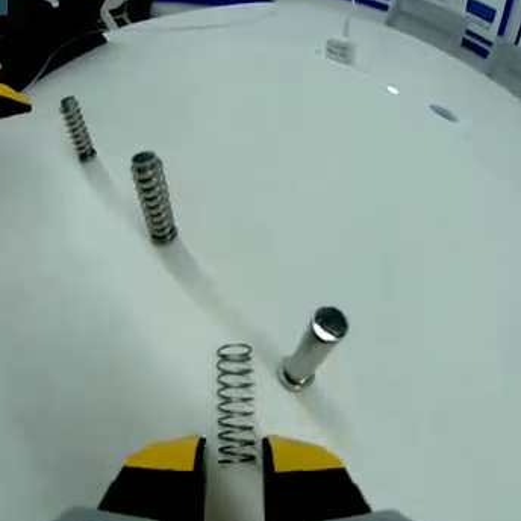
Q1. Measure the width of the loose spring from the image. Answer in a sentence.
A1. The loose spring is roughly 1.6 centimeters across.

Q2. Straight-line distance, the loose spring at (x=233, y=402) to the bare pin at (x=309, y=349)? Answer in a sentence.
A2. The bare pin lies at a distance from the loose spring of about 5.2 centimeters.

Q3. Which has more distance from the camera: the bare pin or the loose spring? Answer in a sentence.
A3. Comparing the loose spring with the bare pin, the object at greater depth is the loose spring.

